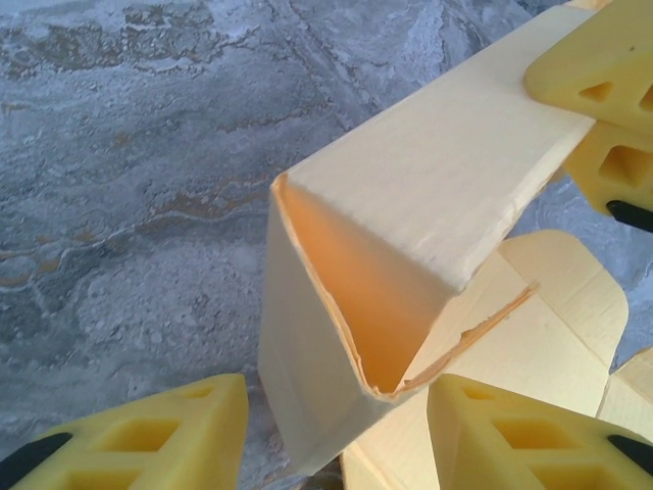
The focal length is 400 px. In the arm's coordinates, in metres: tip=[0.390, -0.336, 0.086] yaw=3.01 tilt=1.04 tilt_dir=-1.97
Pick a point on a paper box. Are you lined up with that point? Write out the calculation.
Paper box: pixel (408, 204)
Where the gripper would land if it went straight down: (337, 396)
Gap right in the image ≈ -0.006 m (measured in the arm's xy plane; from this camera angle, the point appears right of the landing spot)
Gap up in the image ≈ 0.023 m
Image right, in the arm's axes = (cos(yaw), sin(yaw)) = (cos(3.01), sin(3.01)) = (-0.991, 0.131)
Image up, in the arm's axes = (-sin(yaw), cos(yaw)) = (-0.131, -0.991)
Move = gap right * image right + gap up * image up = -0.006 * (-0.991, 0.131) + 0.023 * (-0.131, -0.991) = (0.003, -0.024) m
Target = tip + move = (0.390, -0.336) + (0.003, -0.024) = (0.393, -0.360) m
Length of the move = sqrt(0.003^2 + (-0.024)^2) = 0.024 m
Lined up (within 0.02 m)? 0.024 >= 0.02, so no
